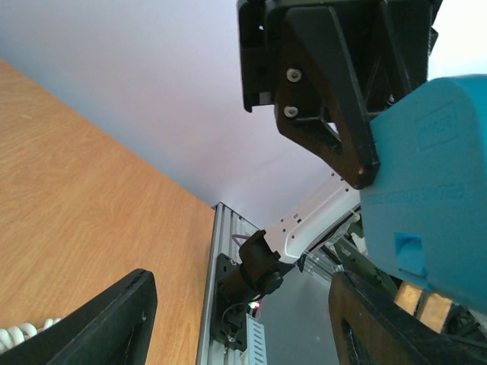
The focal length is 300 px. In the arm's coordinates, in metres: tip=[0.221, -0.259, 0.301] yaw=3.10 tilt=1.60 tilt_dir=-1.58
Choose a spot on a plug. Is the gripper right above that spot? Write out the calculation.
Plug: at (434, 206)
Where the gripper would land: (243, 285)
Gap right in the image ≈ 0.015 m
Gap up in the image ≈ -0.009 m (as if seen from straight overhead; perspective puts the point's pixel above the landing spot)
Image right, in the arm's axes = (cos(yaw), sin(yaw)) = (cos(3.10), sin(3.10)) = (-0.999, 0.042)
Image up, in the arm's axes = (-sin(yaw), cos(yaw)) = (-0.042, -0.999)
Move = gap right × image right + gap up × image up = 0.015 × (-0.999, 0.042) + (-0.009) × (-0.042, -0.999) = (-0.015, 0.010) m
New position = tip + move = (0.221, -0.259) + (-0.015, 0.010) = (0.206, -0.249) m
Distance to move = √((-0.015)² + 0.010²) = 0.018 m
Lined up (within 0.02 m)? 0.018 < 0.02, so yes
